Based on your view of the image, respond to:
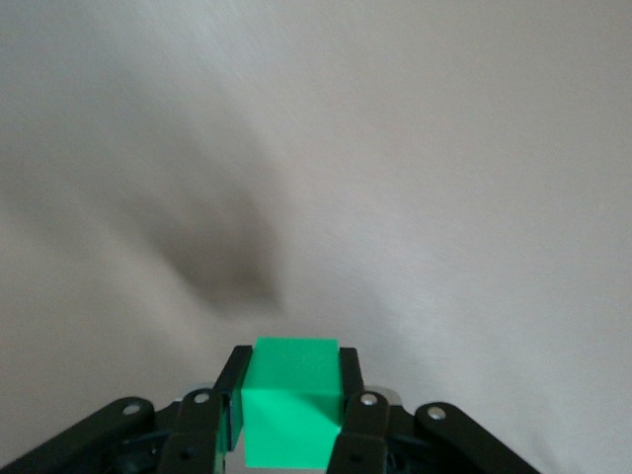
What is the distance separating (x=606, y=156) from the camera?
0.684 feet

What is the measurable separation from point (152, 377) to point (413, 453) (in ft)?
0.533

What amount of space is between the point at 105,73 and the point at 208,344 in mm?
143

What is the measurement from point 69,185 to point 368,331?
0.172 meters

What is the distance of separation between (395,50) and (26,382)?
0.845 ft

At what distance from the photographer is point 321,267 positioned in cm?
20.7

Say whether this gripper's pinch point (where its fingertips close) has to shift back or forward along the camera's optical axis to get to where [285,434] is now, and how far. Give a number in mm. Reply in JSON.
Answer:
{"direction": "back", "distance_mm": 40}

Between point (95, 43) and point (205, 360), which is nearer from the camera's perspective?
point (95, 43)

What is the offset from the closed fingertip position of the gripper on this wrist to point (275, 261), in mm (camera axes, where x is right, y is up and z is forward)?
(-13, 52, 39)

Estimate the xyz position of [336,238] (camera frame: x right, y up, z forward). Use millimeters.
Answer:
(9, 1, 204)

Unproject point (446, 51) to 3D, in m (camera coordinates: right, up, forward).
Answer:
(0.062, 0.091, 0.183)

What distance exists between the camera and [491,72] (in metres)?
0.188

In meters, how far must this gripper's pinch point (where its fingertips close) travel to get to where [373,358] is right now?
0.077

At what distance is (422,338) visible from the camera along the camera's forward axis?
0.228m

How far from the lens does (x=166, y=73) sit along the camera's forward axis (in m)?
0.172

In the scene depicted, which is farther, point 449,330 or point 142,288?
point 449,330

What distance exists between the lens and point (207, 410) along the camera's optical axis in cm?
11.1

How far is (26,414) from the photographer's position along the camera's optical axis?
21.0cm

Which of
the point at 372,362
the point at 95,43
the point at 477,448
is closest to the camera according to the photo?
the point at 477,448

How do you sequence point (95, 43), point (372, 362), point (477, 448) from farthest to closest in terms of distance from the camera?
point (372, 362) > point (95, 43) > point (477, 448)

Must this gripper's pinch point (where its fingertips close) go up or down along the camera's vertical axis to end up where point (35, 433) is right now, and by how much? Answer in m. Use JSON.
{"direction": "down", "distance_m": 0.046}

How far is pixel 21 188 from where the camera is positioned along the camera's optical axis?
0.584ft

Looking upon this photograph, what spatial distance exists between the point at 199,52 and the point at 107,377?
0.581ft

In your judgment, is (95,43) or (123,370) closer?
(95,43)

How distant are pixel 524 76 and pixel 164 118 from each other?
178 millimetres

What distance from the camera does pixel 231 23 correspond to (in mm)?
169

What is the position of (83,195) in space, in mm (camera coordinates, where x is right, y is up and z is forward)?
(-113, 22, 182)
